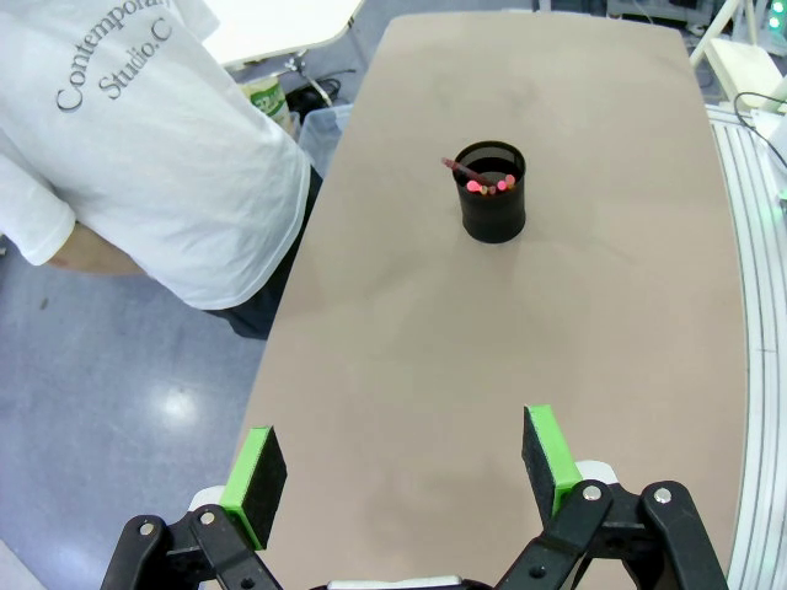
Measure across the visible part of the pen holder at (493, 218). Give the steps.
Physical size ≈ 12.3 cm
Edges: (490, 141), (490, 242)
Size in pixels = 242 − 141 = 101 px
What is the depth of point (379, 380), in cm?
51.5
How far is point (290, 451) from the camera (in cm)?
50.3
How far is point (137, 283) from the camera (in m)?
2.010
